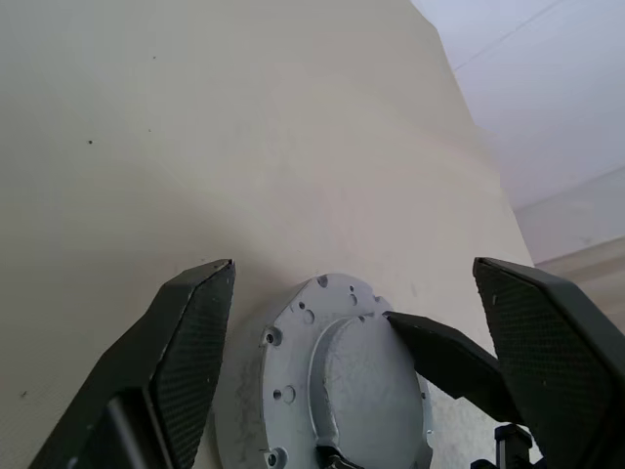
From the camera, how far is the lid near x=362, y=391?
about 13 cm
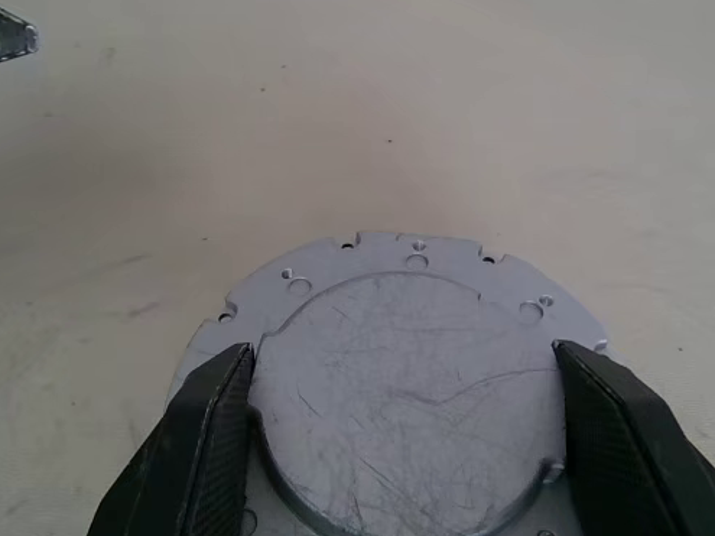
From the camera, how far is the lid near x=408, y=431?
about 9 cm
